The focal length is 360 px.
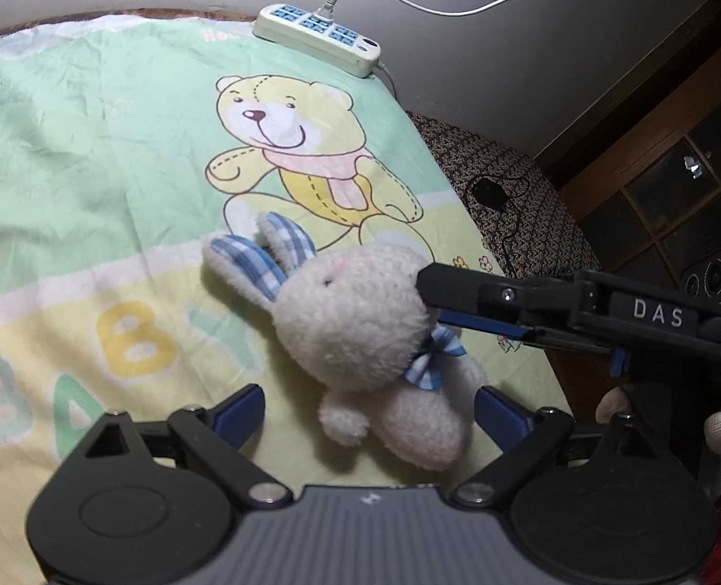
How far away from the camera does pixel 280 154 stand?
0.846ft

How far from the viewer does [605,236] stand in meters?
1.112

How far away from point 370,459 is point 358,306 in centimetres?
8.9

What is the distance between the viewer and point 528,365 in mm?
278

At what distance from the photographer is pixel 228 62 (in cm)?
29.1

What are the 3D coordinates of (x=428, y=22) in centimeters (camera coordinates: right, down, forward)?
(12.4, -52.4, 52.8)

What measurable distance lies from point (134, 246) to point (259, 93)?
205mm

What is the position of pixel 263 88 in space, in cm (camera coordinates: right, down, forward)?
(-9.6, -19.9, 29.6)

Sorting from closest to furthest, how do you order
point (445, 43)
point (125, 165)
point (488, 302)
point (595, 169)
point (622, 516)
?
point (622, 516)
point (488, 302)
point (125, 165)
point (445, 43)
point (595, 169)

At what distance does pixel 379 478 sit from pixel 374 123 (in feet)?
1.093

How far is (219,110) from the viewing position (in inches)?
9.91

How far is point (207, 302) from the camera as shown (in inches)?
6.83

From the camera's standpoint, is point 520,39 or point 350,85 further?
point 520,39

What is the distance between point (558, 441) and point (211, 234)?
196 millimetres

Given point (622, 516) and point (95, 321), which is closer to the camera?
point (622, 516)

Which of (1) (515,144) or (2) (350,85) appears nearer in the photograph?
(2) (350,85)

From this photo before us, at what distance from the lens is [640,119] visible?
0.898m

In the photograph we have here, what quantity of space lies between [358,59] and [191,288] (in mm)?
367

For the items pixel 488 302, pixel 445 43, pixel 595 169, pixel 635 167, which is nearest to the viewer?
pixel 488 302

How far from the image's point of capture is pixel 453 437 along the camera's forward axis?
0.152 metres

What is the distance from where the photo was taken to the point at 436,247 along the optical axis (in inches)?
11.52

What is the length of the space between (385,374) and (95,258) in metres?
0.161

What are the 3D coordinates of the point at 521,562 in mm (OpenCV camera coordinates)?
(25, 43, 40)
